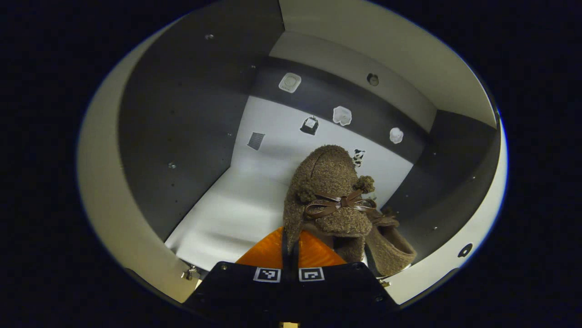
How long would a straight line from the surface at [278, 181] to the cabinet at pixel [182, 136] be?
Answer: 270 mm
closer one? the cabinet at pixel [182, 136] / the surface at [330, 82]
Answer: The cabinet at pixel [182, 136]
For this image, determine the depth of the surface at [212, 74].
Answer: 111 mm
The surface at [344, 87] is how far from the camera?
Answer: 250 mm
What distance is there between the surface at [298, 114] and the surface at [212, 74]?
Answer: 200 mm
Using depth, how far is the surface at [221, 65] from the surface at [344, 87]?
Answer: 242 mm
What's the range from the camera to the surface at [278, 209]?
Answer: 277 mm
